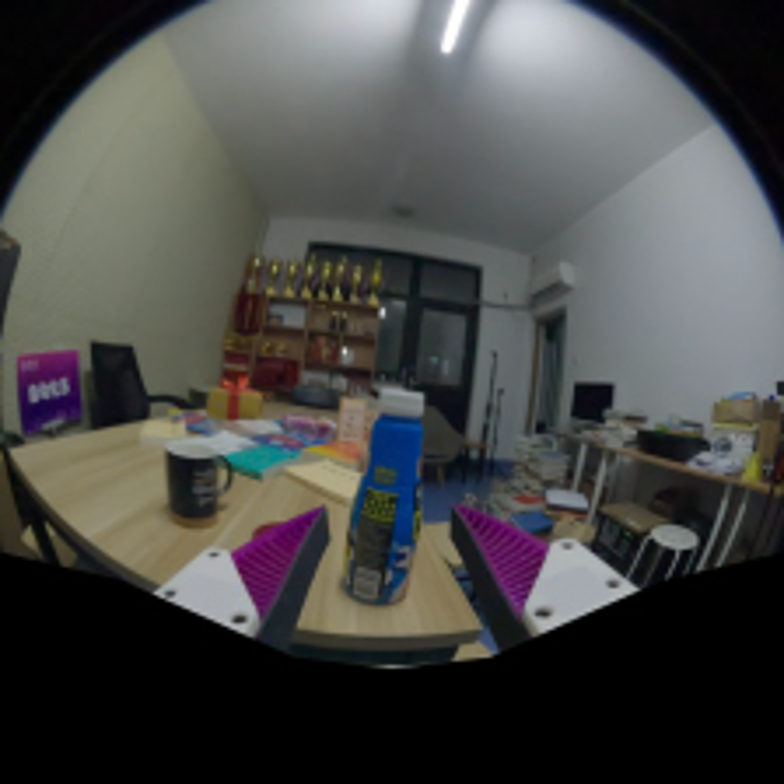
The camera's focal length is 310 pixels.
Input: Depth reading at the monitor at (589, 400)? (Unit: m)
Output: 2.423
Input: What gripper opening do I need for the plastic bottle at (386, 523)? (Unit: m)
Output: 0.043
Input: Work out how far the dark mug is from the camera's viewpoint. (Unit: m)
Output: 0.293
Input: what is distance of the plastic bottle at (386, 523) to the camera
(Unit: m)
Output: 0.210
